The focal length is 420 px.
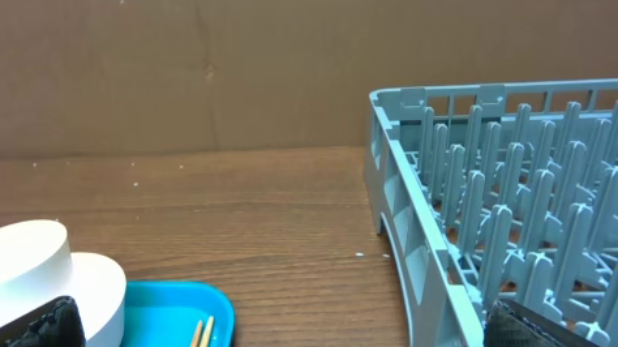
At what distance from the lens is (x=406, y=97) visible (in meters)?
0.54

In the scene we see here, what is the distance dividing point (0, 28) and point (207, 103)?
0.31 m

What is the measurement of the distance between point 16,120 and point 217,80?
32.7cm

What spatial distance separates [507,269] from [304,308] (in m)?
0.17

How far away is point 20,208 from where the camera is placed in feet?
1.70

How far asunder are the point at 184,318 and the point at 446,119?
0.39 metres

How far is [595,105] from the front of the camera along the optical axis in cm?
54.2

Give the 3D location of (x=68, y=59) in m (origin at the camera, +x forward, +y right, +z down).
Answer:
(0.582, -0.347, -0.164)

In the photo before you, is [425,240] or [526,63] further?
[526,63]

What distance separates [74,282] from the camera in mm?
296

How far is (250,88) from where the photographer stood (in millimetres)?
608

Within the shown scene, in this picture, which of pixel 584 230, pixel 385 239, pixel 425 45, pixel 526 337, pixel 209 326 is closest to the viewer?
pixel 526 337

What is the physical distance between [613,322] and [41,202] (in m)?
0.59

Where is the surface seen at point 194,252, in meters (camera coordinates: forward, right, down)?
(0.426, -0.117, 0.080)

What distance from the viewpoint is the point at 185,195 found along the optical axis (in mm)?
535

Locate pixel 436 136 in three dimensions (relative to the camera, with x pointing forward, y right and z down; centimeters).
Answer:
(47.2, 13.8, -4.1)

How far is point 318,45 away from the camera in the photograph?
58.2cm

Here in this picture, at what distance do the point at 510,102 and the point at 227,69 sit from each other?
385 mm

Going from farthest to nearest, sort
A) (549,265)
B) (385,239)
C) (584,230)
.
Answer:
(385,239) > (584,230) > (549,265)

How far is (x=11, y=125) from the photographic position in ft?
2.06

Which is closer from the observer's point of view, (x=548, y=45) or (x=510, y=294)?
(x=510, y=294)

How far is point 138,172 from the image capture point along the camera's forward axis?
59.5 cm

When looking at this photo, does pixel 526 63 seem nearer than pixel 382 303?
No
